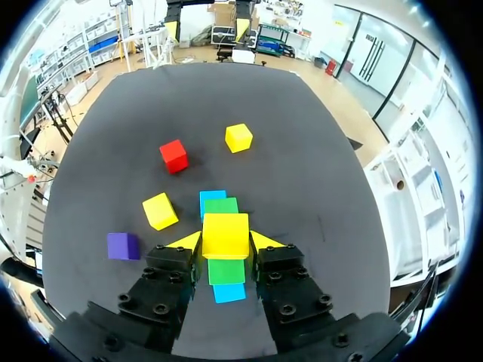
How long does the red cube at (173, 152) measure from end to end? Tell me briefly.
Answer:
The real-world length of the red cube at (173, 152) comes to approximately 41 mm.
